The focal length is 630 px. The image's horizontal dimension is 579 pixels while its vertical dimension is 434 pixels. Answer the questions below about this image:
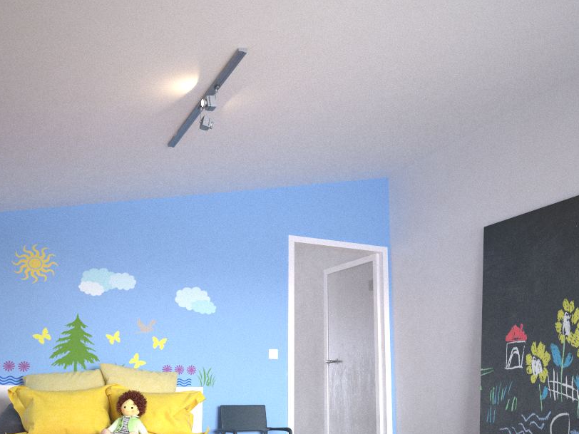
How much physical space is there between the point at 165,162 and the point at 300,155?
3.42 feet

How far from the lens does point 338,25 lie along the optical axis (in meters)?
2.85

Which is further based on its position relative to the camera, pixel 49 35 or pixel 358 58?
pixel 358 58

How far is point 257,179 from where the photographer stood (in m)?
5.21

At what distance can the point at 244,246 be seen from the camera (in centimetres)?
533

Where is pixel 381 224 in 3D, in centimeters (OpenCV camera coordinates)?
(88, 8, 601)

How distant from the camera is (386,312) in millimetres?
5774

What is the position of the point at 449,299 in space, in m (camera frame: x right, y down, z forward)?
(1.30, 0.67, 5.11)

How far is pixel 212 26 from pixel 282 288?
10.2 ft

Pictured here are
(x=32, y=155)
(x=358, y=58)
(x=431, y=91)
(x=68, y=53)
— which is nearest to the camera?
(x=68, y=53)

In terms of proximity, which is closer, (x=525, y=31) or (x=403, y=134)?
(x=525, y=31)

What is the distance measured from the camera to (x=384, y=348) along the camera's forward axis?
18.6 ft

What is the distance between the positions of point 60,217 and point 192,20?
8.80 feet

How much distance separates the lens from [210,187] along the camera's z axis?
5143mm

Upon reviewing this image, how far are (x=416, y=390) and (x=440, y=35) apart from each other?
3.22 meters

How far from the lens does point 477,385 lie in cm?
467

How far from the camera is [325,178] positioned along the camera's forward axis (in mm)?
5665

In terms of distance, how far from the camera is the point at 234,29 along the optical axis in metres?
2.69

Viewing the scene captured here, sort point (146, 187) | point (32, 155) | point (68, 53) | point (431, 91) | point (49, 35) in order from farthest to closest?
1. point (146, 187)
2. point (431, 91)
3. point (32, 155)
4. point (68, 53)
5. point (49, 35)

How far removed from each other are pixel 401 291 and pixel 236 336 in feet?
5.29

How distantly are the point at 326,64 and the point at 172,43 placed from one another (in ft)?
2.81

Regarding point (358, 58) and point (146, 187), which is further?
point (146, 187)

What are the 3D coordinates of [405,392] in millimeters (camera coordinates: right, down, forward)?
(1023, 1545, 5460)
